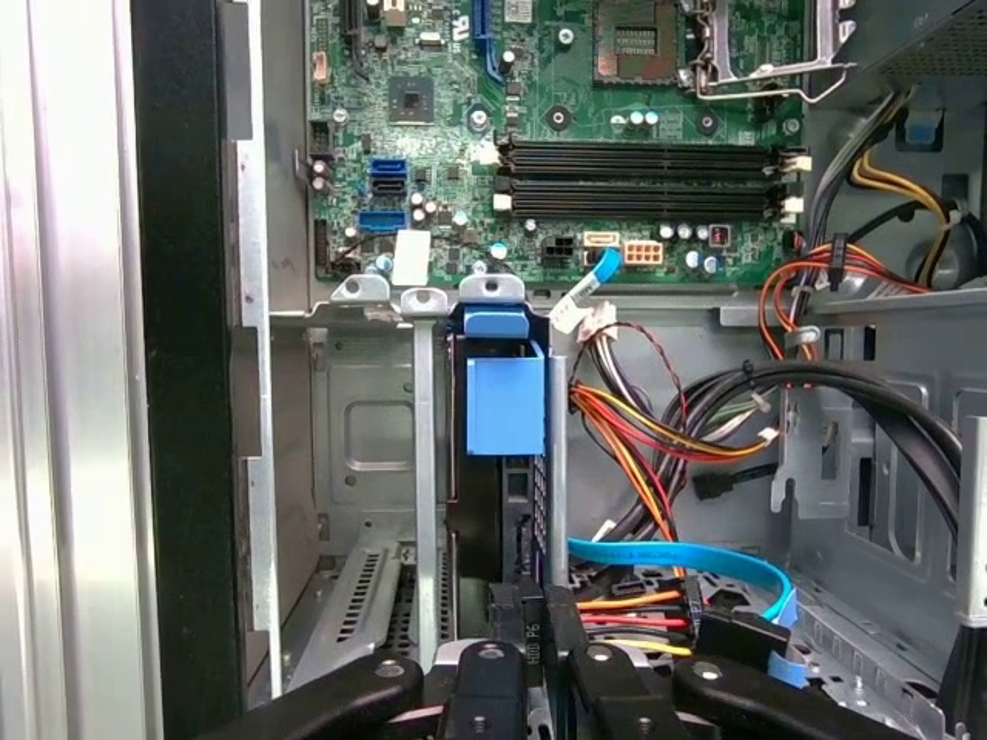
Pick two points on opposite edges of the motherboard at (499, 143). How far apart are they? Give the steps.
Real size ≈ 24.2 cm
Edges: (309, 143), (799, 143)
Size in the image = 799 − 309 = 490 px
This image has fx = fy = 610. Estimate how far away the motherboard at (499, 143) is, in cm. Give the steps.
Distance from the camera = focal length × real size ÷ size in the image = 610 × 24.2 ÷ 490 = 30.1 cm
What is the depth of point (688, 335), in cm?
32.1
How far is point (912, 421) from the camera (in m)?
0.226
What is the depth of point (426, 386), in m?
0.165
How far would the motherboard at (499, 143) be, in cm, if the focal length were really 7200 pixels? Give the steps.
Distance from the camera = focal length × real size ÷ size in the image = 7200 × 24.2 ÷ 490 = 355.6 cm
